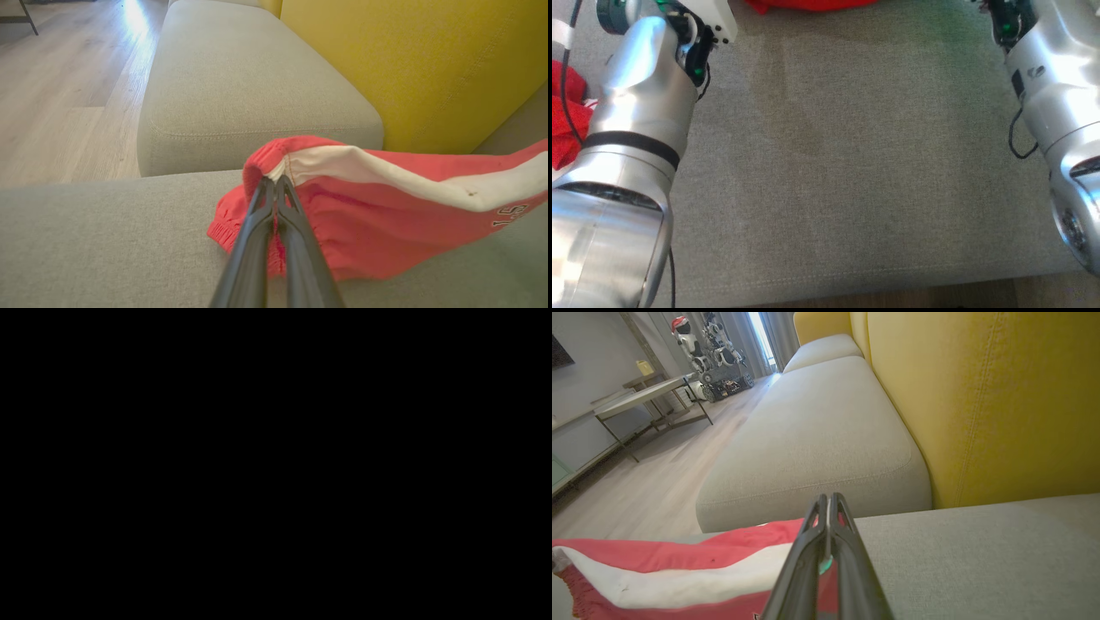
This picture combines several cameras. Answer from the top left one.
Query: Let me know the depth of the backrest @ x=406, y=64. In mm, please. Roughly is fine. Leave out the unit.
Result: 488
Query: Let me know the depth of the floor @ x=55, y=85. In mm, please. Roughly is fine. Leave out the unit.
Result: 946
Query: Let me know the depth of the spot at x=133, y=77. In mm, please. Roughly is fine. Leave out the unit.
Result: 1112
